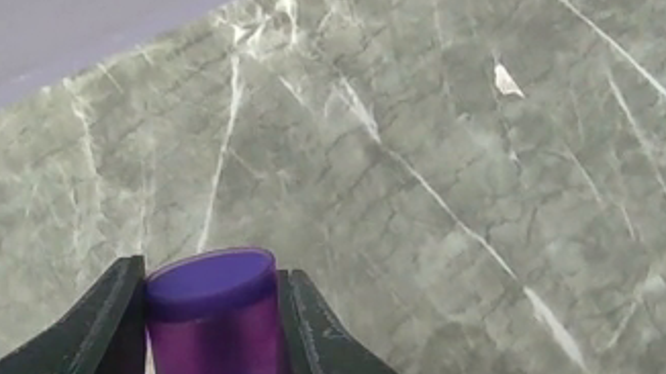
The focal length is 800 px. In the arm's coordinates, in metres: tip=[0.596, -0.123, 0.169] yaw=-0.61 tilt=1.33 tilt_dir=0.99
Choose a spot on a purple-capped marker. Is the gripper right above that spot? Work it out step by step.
Purple-capped marker: at (213, 305)
Where the gripper would land: (216, 284)
Offset right in the picture ≈ 0.001 m
Offset up in the picture ≈ -0.009 m
Picture right, in the arm's axes = (cos(yaw), sin(yaw)) = (cos(-0.61), sin(-0.61)) = (0.820, -0.573)
Picture up, in the arm's axes = (-sin(yaw), cos(yaw)) = (0.573, 0.820)
Move = offset right × picture right + offset up × picture up = 0.001 × (0.820, -0.573) + (-0.009) × (0.573, 0.820) = (-0.004, -0.008) m
Target = tip + move = (0.596, -0.123) + (-0.004, -0.008) = (0.592, -0.131) m
Distance to move = √((-0.004)² + (-0.008)²) = 0.009 m
Lined up (within 0.02 m)? 0.009 < 0.02, so yes
